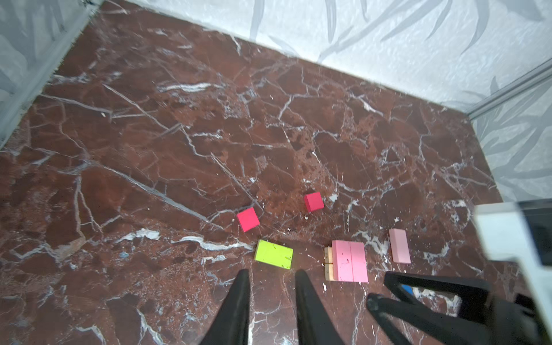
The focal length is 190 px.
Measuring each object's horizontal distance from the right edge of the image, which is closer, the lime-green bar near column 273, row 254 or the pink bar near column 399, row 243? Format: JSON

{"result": "the pink bar"}

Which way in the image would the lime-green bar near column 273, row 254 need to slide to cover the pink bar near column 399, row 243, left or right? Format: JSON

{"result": "right"}

